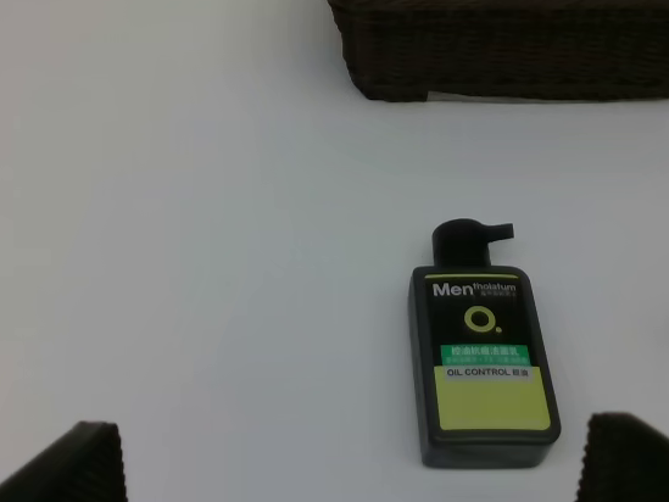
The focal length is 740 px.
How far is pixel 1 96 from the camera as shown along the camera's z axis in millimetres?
546

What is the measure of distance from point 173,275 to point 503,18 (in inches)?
10.23

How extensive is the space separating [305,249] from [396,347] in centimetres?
8.9

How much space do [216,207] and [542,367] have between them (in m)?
0.231

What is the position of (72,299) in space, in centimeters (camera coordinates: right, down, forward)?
(-15.7, 2.9, 44.3)

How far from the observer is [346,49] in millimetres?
507

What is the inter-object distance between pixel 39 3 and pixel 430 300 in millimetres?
426

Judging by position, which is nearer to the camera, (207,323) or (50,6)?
(207,323)

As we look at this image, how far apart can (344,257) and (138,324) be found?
13.0 centimetres

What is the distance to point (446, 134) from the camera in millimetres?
525

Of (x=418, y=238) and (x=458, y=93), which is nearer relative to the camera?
(x=418, y=238)

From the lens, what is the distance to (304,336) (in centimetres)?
42.9

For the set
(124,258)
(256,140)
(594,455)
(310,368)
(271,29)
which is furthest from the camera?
(271,29)

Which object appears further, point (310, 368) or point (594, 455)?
point (310, 368)

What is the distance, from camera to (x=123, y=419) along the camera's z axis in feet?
1.307

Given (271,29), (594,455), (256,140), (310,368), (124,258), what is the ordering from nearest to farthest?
(594,455)
(310,368)
(124,258)
(256,140)
(271,29)

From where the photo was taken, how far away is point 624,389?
0.410 meters

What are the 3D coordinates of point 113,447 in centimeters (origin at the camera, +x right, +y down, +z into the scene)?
(-3.5, 3.1, 11.8)

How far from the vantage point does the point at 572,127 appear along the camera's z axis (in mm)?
530

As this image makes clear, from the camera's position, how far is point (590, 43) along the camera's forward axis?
1.594ft

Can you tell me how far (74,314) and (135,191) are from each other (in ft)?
0.319

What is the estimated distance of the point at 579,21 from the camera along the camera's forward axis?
46.8 centimetres

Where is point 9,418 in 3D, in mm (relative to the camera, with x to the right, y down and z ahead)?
(-175, 90, 399)
